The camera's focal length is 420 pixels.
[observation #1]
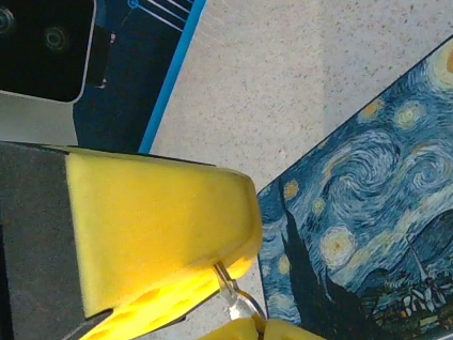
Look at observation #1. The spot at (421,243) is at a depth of 7.0 inches.
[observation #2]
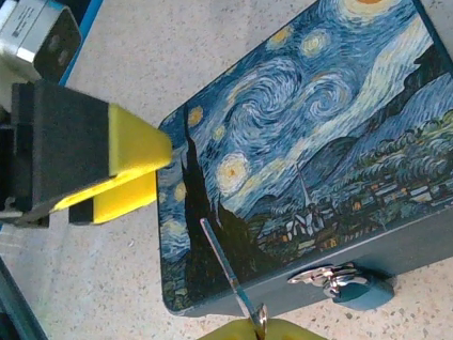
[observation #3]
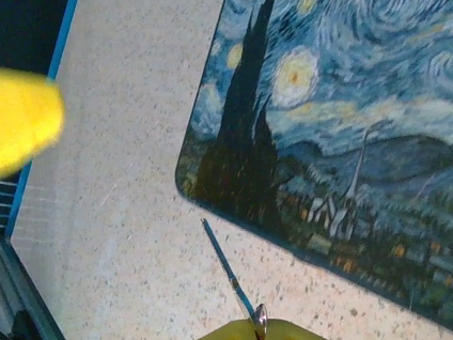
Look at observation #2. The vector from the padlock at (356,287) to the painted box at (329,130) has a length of 3.1 inches.
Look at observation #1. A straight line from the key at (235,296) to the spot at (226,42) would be 21.2 inches long.
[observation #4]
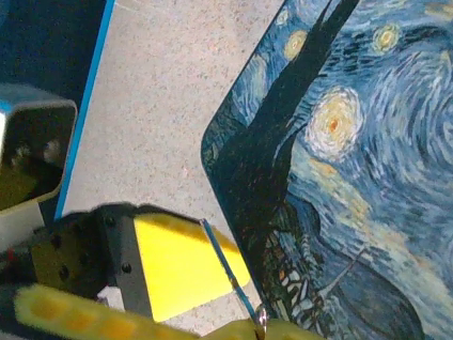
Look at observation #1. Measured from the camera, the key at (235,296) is 3.7 inches away.
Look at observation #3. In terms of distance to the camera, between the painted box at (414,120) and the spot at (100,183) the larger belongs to the spot at (100,183).
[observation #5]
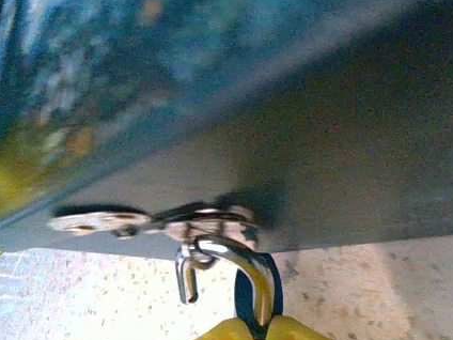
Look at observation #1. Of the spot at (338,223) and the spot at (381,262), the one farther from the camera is the spot at (338,223).
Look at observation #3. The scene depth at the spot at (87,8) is 23.0 inches.
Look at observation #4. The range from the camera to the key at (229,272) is 7.8 inches.
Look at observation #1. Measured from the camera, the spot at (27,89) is 5.7 inches away.
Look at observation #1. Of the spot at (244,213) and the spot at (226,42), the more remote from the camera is the spot at (226,42).
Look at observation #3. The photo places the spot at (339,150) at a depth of 5.3 inches.
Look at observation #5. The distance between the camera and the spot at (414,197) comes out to 2.6 inches.
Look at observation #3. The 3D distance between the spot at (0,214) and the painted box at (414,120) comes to 28.9 inches.
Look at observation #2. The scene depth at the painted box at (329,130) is 7.2 inches.
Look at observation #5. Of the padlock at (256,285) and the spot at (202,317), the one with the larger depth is the spot at (202,317).
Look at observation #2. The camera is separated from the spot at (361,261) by 7.0 inches.
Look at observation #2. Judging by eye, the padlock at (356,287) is 7.8 inches from the camera.
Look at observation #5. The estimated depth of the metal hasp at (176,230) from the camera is 3.3 inches.
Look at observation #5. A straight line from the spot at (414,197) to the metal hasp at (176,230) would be 1.8 inches long.
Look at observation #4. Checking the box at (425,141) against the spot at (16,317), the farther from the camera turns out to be the spot at (16,317).
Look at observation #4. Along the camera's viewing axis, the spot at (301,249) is 5.2 inches out.
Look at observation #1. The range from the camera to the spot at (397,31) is 13.2 inches.
